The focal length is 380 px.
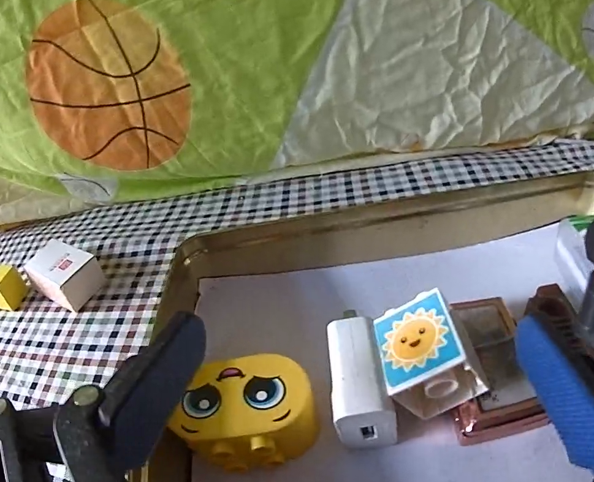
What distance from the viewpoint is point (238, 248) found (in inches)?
8.52

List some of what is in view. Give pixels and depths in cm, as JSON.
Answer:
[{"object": "sun sticker", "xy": [423, 352], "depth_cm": 12.8}, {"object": "gold tray", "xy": [381, 210], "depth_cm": 21.2}, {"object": "basketball-print quilt", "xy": [309, 5], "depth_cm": 24.6}, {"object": "small white box", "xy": [64, 274], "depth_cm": 24.5}, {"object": "white charger", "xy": [358, 389], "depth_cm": 12.9}, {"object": "yellow face block", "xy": [247, 408], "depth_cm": 13.6}]

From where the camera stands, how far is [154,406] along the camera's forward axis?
8.3 centimetres

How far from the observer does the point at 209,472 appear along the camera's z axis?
0.143 m

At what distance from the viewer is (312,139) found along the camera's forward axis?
0.316 m

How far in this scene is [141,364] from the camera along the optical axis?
84 millimetres

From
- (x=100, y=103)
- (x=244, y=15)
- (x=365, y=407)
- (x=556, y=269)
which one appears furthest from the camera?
(x=100, y=103)

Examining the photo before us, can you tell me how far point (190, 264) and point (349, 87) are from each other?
0.190 metres

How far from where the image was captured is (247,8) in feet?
0.799

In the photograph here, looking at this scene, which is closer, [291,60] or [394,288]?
[394,288]

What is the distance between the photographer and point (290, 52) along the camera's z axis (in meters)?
0.267

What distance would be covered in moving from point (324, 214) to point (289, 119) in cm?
12.5

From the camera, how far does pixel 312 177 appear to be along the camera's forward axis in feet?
1.149

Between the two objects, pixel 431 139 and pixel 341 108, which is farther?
pixel 431 139

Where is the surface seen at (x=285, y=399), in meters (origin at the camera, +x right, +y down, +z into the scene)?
(-0.006, 0.061, 0.137)

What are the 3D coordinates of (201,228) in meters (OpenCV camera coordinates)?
(-0.081, -0.009, 0.312)

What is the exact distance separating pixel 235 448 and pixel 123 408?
0.072 m

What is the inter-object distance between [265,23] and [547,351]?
27.6 centimetres
